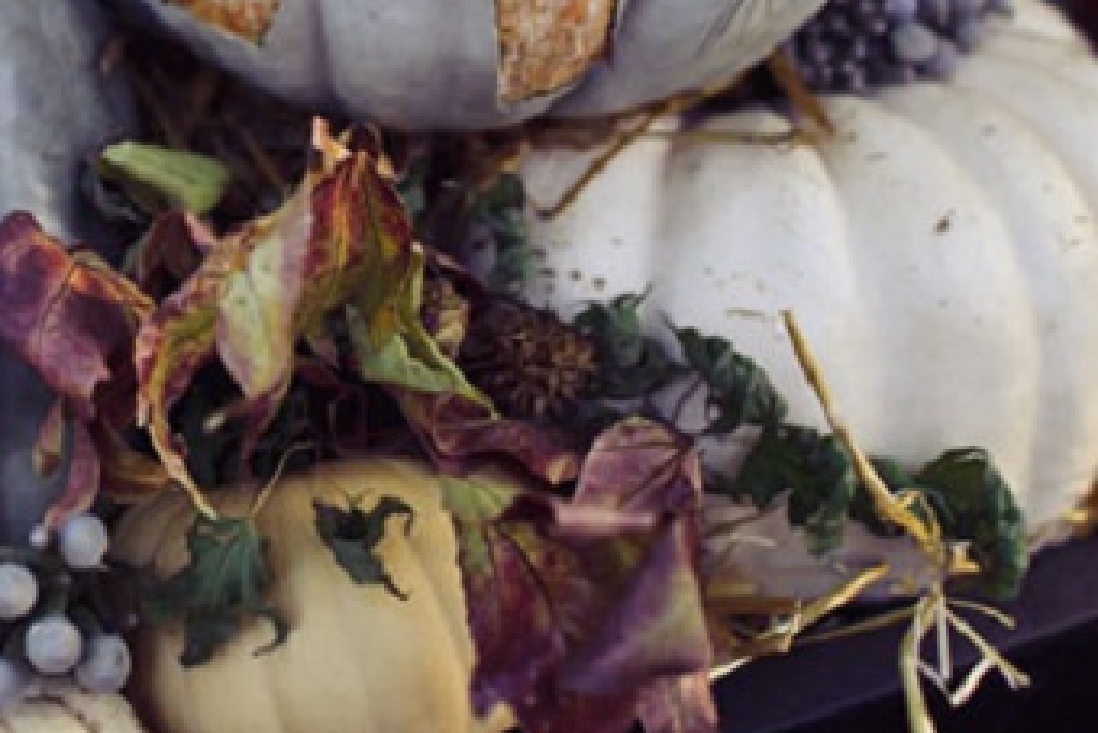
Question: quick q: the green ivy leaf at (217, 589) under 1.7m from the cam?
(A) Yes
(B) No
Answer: A

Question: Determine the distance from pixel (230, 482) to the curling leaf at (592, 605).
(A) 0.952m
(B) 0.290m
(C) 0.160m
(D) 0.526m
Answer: C

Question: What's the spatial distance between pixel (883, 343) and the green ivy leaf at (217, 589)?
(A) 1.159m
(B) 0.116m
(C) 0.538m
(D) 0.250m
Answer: D

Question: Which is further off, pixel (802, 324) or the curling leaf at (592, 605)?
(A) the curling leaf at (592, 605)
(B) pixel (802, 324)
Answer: B

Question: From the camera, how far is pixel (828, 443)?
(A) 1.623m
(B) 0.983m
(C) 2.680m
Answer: B

